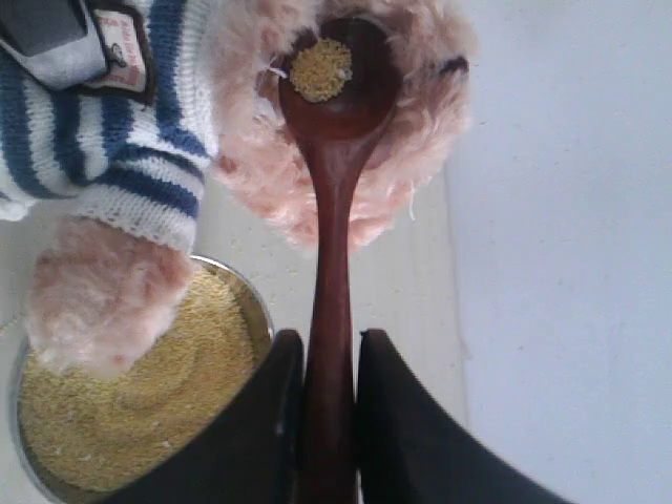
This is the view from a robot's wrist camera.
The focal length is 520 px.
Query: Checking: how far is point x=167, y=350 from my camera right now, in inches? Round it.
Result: Roughly 12 inches
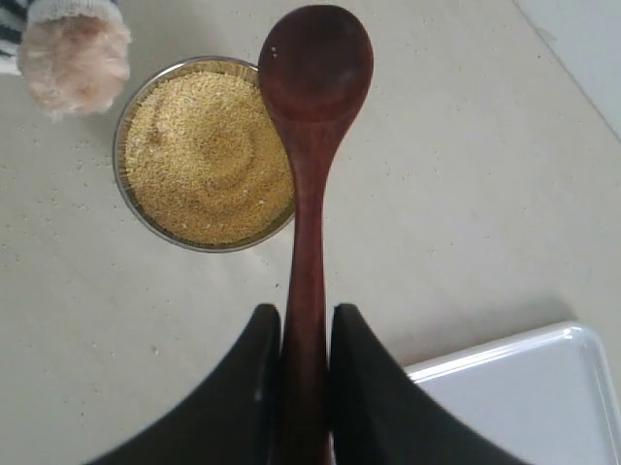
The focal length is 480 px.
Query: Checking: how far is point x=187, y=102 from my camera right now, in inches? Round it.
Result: Roughly 14 inches
